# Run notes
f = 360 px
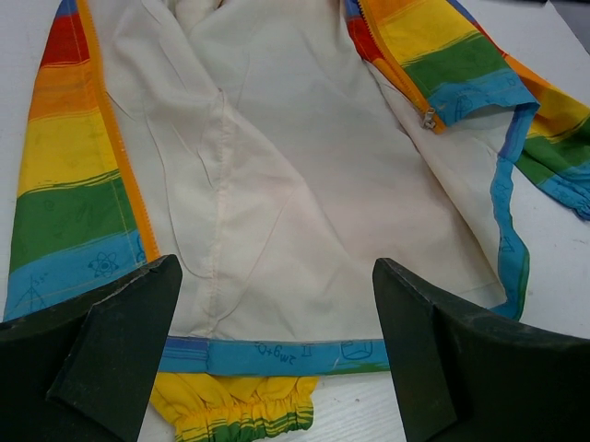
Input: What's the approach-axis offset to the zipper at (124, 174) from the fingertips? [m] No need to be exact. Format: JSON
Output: {"result_m": 0.12}
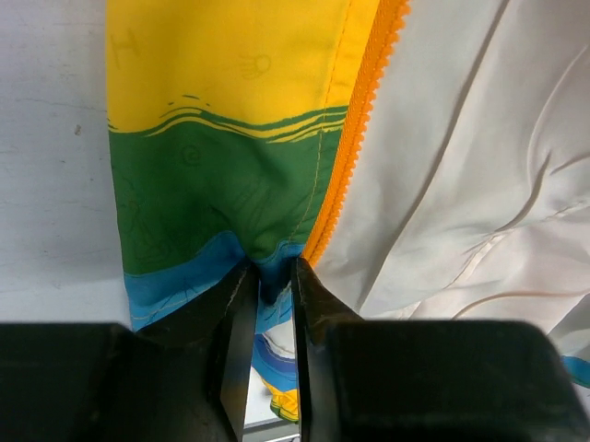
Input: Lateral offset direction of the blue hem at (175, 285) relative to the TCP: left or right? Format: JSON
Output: {"result": "left"}
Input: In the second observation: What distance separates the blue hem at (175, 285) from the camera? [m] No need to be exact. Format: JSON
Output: {"result_m": 0.13}
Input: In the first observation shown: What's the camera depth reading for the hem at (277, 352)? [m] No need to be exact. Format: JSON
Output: {"result_m": 0.24}
